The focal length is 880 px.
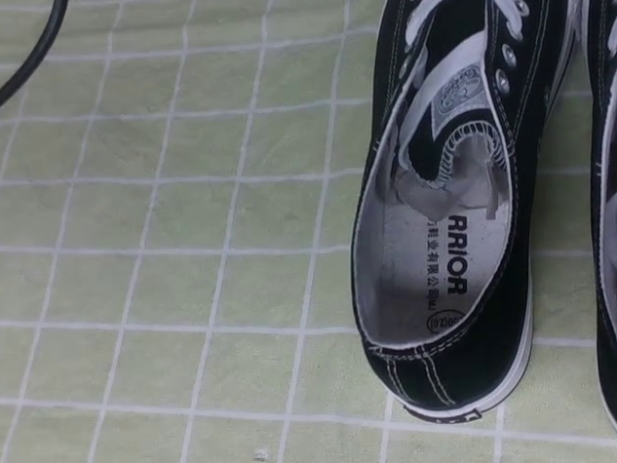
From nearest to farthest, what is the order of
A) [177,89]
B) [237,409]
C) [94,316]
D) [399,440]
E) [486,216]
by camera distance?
[486,216] → [399,440] → [237,409] → [94,316] → [177,89]

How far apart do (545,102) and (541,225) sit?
2.23 inches

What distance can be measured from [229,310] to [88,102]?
0.166 meters

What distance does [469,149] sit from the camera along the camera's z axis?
333mm

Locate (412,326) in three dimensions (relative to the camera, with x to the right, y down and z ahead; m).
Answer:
(0.042, 0.038, 0.356)

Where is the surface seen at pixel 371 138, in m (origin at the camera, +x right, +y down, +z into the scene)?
(0.029, -0.042, 0.398)

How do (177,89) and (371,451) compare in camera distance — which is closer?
(371,451)

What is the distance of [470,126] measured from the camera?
1.049 ft

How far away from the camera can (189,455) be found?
0.405 meters

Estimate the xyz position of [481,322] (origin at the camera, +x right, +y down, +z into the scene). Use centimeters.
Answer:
(6.1, 3.2, 30.8)

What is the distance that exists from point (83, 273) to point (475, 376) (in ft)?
0.764

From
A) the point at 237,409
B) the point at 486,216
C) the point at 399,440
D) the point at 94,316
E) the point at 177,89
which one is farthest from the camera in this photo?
the point at 177,89

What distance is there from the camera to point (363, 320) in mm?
317

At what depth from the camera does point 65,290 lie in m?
0.469

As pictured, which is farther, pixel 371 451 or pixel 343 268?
pixel 343 268

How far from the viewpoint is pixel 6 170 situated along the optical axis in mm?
517

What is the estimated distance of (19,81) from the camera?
52.8 centimetres

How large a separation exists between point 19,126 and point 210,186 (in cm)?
13.9

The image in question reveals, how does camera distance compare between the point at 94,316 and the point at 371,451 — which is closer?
the point at 371,451

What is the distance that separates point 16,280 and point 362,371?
0.206 meters

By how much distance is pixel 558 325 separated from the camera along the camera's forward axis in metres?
0.366

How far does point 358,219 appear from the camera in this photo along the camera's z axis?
0.343m
